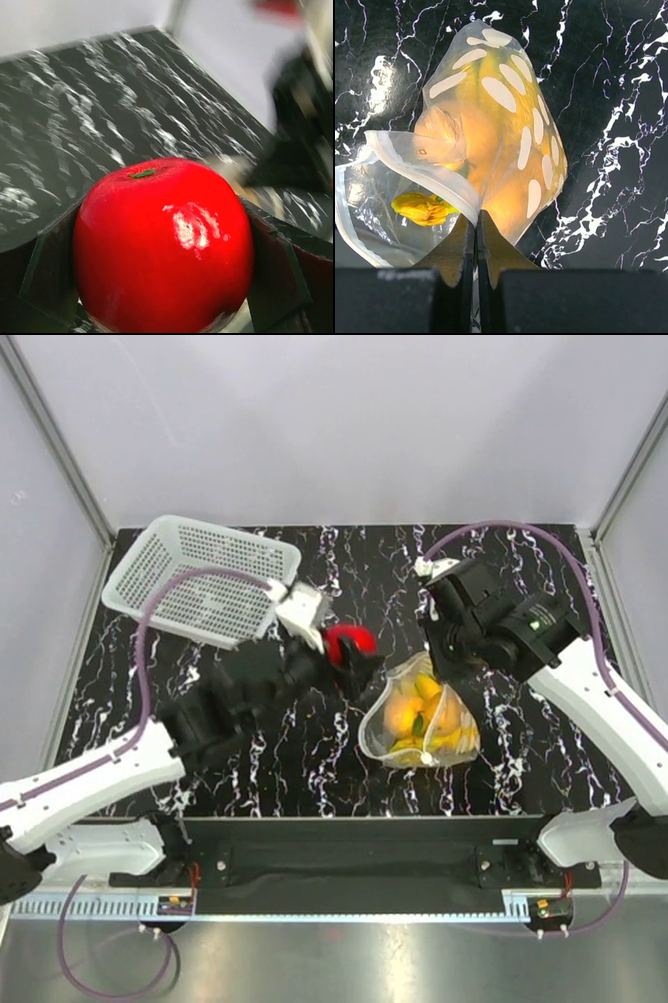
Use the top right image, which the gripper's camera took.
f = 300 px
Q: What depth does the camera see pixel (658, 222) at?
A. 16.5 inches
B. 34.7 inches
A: A. 16.5 inches
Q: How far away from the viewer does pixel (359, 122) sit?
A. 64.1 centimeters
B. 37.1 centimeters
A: B. 37.1 centimeters
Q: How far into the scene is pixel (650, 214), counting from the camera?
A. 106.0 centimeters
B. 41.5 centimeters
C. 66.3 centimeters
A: B. 41.5 centimeters
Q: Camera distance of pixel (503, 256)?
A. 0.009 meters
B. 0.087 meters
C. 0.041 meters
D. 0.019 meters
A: B. 0.087 meters
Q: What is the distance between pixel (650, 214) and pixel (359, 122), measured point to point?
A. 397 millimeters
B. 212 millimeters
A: A. 397 millimeters
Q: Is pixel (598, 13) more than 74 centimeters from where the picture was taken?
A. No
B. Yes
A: A. No
